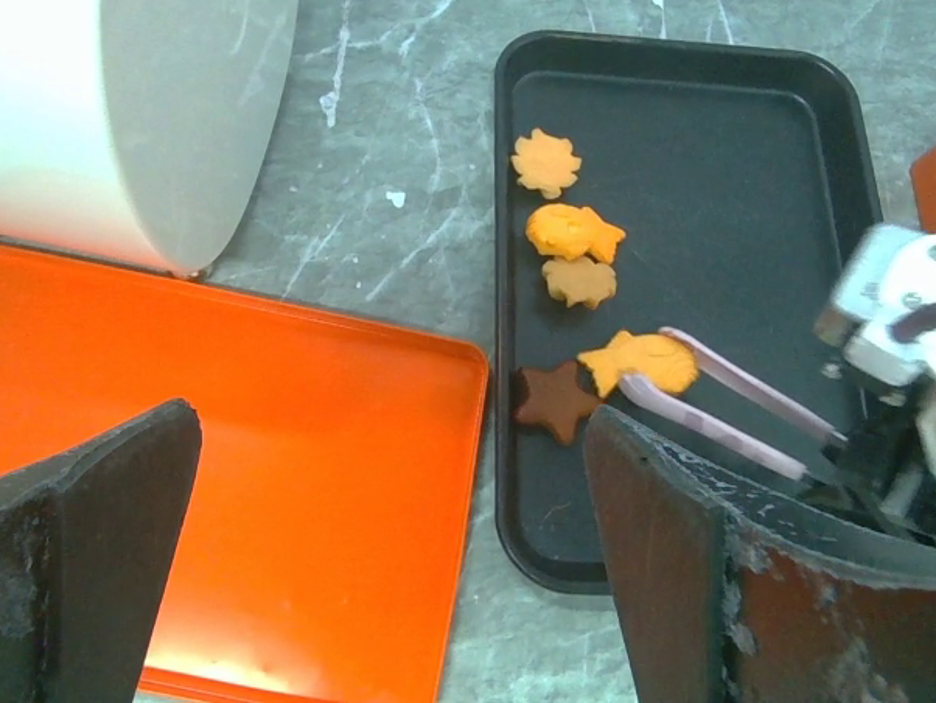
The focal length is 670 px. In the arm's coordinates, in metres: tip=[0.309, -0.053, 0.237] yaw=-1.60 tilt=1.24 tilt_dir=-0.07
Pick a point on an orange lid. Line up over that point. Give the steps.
Orange lid: at (45, 344)
Spot straight below the gripper: (364, 510)
Error right in the image ≈ -0.181 m
Error up in the image ≈ 0.086 m
Image right, in the arm's axes = (cos(yaw), sin(yaw)) = (cos(-1.60), sin(-1.60)) = (-0.029, -1.000)
Image up, in the arm's axes = (-sin(yaw), cos(yaw)) = (1.000, -0.029)
Move = error right · image right + error up · image up = -0.181 · (-0.029, -1.000) + 0.086 · (1.000, -0.029) = (0.091, 0.179) m
Target = tip + move = (0.309, -0.053) + (0.091, 0.179) = (0.400, 0.126) m
Distance to move = √(0.091² + 0.179²) = 0.201 m
Already lined up (within 0.02 m)? 0.201 ≥ 0.02, so no
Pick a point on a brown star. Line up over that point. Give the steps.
Brown star: at (557, 403)
Spot straight below the gripper: (364, 510)
Error right in the image ≈ 0.103 m
Error up in the image ≈ 0.057 m
Image right, in the arm's axes = (cos(yaw), sin(yaw)) = (cos(-1.60), sin(-1.60)) = (-0.029, -1.000)
Image up, in the arm's axes = (-sin(yaw), cos(yaw)) = (1.000, -0.029)
Move = error right · image right + error up · image up = 0.103 · (-0.029, -1.000) + 0.057 · (1.000, -0.029) = (0.054, -0.105) m
Target = tip + move = (0.309, -0.053) + (0.054, -0.105) = (0.363, -0.158) m
Distance to move = √(0.054² + (-0.105)²) = 0.118 m
Already lined up (within 0.02 m)? 0.118 ≥ 0.02, so no
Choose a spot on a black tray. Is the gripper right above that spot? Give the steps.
Black tray: at (712, 128)
Spot straight below the gripper: (364, 510)
Error right in the image ≈ 0.225 m
Error up in the image ≈ 0.252 m
Image right, in the arm's axes = (cos(yaw), sin(yaw)) = (cos(-1.60), sin(-1.60)) = (-0.029, -1.000)
Image up, in the arm's axes = (-sin(yaw), cos(yaw)) = (1.000, -0.029)
Move = error right · image right + error up · image up = 0.225 · (-0.029, -1.000) + 0.252 · (1.000, -0.029) = (0.245, -0.232) m
Target = tip + move = (0.309, -0.053) + (0.245, -0.232) = (0.554, -0.285) m
Distance to move = √(0.245² + (-0.232)²) = 0.337 m
Lined up (within 0.02 m)? 0.337 ≥ 0.02, so no
